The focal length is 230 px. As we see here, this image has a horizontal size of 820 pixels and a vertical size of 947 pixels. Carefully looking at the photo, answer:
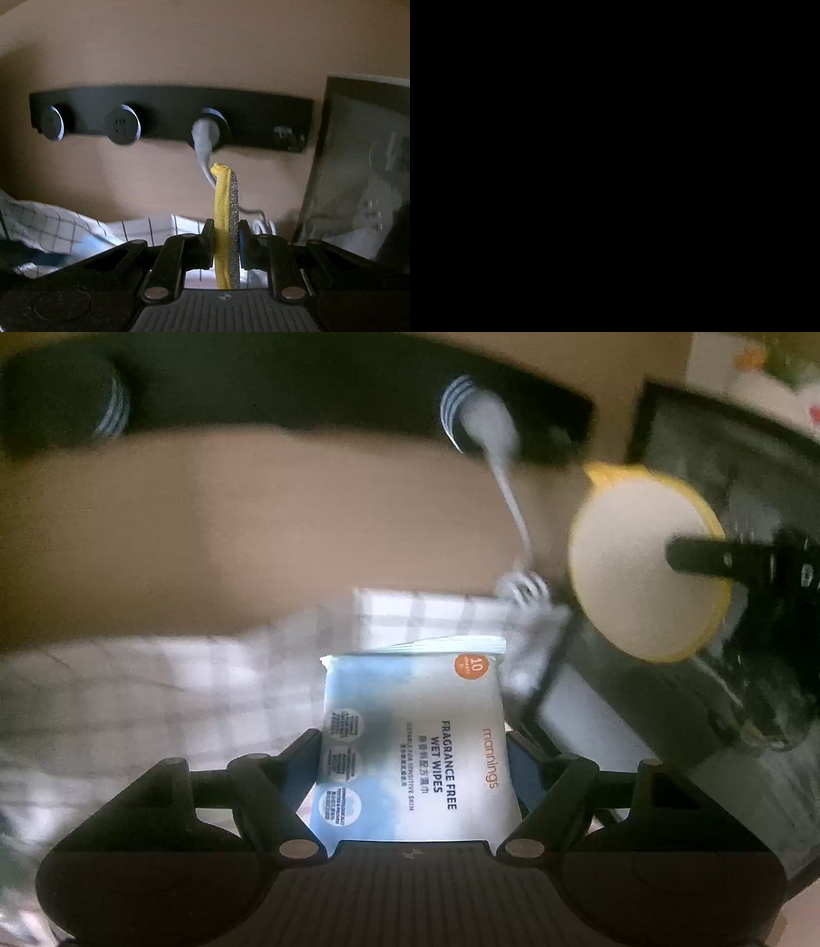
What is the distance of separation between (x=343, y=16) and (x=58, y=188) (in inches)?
22.71

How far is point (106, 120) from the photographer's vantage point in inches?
12.23

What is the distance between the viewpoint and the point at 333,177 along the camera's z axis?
0.198 m

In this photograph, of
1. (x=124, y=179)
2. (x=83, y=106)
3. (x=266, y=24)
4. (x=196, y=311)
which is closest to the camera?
(x=196, y=311)

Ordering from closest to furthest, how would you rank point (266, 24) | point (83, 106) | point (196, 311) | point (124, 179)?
point (196, 311)
point (266, 24)
point (83, 106)
point (124, 179)

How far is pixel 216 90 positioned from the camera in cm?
28.3

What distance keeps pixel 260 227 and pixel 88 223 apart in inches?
11.58

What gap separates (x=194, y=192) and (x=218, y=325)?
322 mm

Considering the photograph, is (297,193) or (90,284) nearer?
(90,284)

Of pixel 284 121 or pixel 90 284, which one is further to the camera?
pixel 284 121

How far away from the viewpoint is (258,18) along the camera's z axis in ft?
0.810

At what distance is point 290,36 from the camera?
0.248m

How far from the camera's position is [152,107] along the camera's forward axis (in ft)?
1.007

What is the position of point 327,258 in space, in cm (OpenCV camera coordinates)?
(4.3, 3.3, 6.9)

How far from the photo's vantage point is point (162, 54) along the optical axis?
0.284m

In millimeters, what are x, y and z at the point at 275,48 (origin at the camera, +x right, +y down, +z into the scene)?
(86, -151, 257)

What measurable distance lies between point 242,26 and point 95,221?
0.367m

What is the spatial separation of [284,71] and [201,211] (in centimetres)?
24.9

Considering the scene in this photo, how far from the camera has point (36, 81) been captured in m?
0.328

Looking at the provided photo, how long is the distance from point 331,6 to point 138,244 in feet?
1.114

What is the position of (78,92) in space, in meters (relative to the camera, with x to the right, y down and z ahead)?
(-0.205, -0.117, 0.319)

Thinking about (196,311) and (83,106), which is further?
(83,106)

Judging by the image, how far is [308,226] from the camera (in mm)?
248
